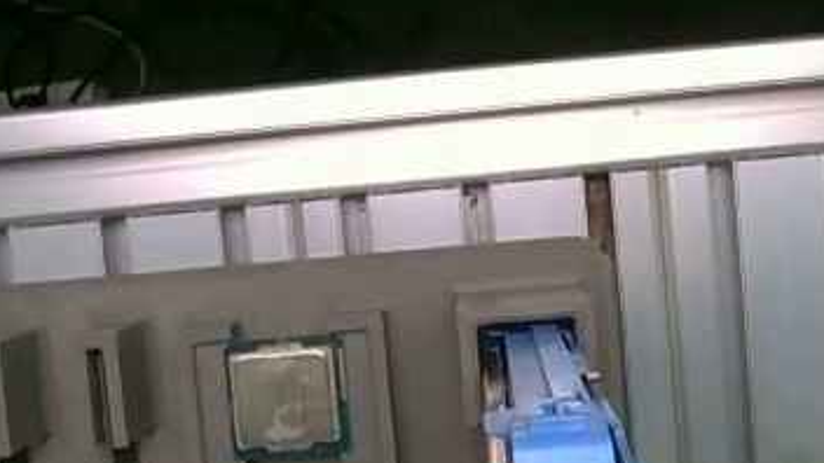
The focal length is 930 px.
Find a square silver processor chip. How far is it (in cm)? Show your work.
Pixel: (282, 384)
Endpoints: (281, 343), (289, 453)
Size in pixels = sqrt((289 - 281)**2 + (453 - 343)**2) = 110 px
True size ~ 3.4 cm
Depth = focal length * true size / size in pixels = 930 * 3.4 / 110 = 28.7 cm
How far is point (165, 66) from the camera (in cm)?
113.5
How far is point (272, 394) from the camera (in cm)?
28.4
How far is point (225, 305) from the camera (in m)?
0.293
